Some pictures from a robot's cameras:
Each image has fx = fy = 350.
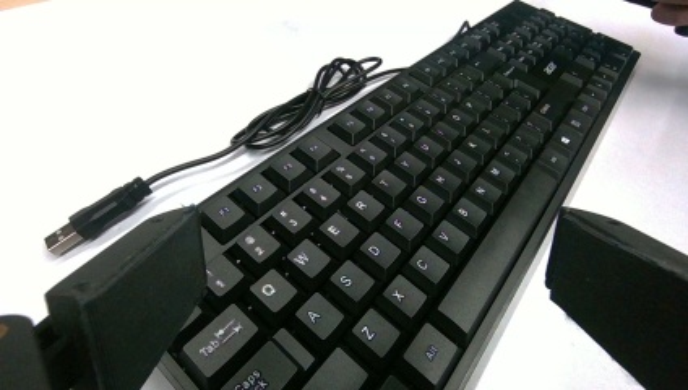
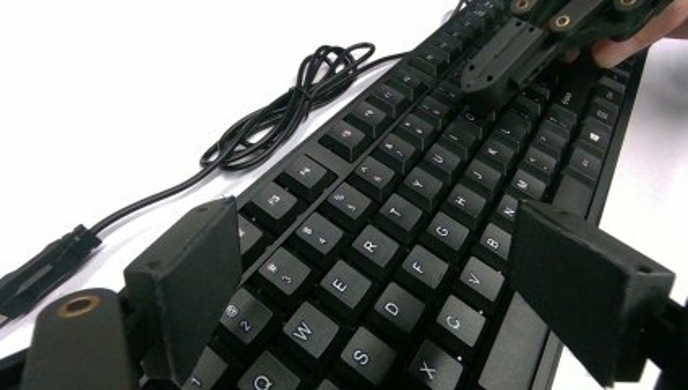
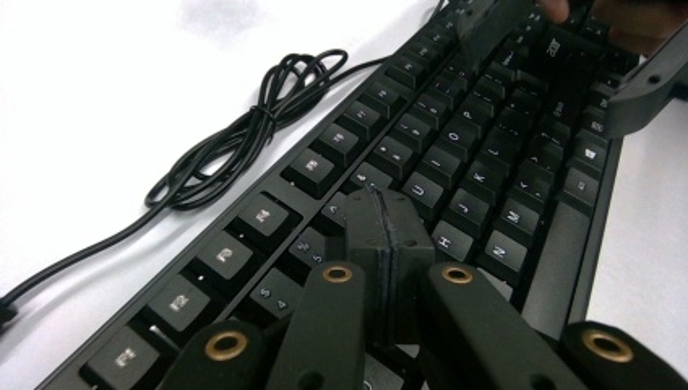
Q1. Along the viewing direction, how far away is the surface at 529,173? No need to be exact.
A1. 157 mm.

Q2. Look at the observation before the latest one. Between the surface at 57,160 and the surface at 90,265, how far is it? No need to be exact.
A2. 62 mm.

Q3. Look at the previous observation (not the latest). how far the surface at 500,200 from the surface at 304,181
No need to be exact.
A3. 85 mm.

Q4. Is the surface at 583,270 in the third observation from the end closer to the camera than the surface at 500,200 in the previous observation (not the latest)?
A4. Yes.

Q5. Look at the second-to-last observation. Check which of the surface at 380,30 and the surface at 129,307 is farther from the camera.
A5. The surface at 380,30.

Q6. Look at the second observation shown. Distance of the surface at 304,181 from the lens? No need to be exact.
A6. 143 mm.

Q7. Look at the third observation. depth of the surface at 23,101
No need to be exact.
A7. 171 mm.

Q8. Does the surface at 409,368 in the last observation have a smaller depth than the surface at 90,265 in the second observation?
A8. Yes.

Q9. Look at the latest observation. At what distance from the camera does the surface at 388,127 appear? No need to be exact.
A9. 163 mm.

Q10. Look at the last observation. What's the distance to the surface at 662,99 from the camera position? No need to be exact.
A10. 110 mm.

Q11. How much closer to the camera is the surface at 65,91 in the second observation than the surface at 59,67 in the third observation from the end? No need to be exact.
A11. 49 mm.

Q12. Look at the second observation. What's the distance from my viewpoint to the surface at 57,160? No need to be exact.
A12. 162 mm.

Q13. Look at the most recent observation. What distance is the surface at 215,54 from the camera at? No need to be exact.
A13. 209 mm.

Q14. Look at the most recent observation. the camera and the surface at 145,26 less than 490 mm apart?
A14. Yes.

